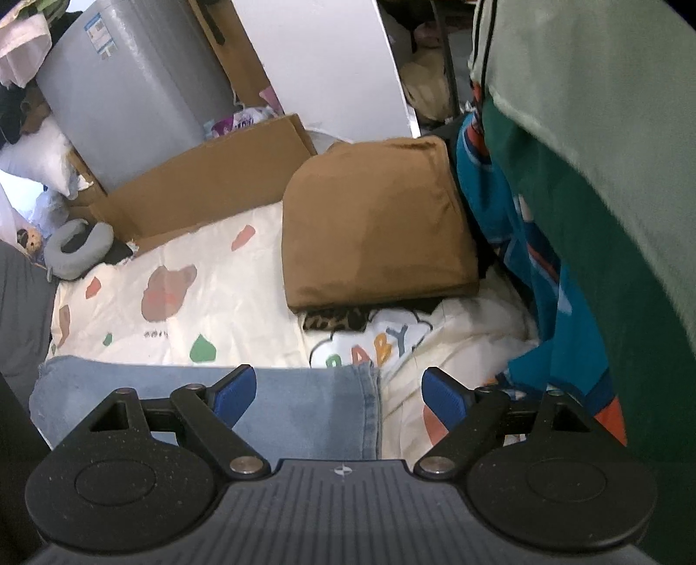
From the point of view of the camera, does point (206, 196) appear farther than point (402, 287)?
Yes

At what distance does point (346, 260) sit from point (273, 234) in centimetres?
29.5

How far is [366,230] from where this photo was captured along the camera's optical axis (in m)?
0.441

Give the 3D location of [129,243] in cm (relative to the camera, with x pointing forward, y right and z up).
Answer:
(96.2, -78.3, 19.2)

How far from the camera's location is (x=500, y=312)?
15.54 inches

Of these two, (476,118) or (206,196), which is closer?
(476,118)

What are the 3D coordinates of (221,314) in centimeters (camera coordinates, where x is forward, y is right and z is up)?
(57.8, -23.8, -3.2)

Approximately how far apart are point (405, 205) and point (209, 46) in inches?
36.44

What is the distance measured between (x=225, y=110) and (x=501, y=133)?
93.8cm

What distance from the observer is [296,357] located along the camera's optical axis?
0.462 metres

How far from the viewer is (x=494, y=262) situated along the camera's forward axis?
0.450 m

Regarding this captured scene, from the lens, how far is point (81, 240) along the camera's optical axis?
848mm

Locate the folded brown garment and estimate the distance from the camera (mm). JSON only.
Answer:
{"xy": [373, 226], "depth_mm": 440}

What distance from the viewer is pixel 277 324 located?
0.511 m

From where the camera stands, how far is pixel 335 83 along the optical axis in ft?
1.733

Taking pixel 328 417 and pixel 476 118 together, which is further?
pixel 328 417

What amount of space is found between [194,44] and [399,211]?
90.6 centimetres

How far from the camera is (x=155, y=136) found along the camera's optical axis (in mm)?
709
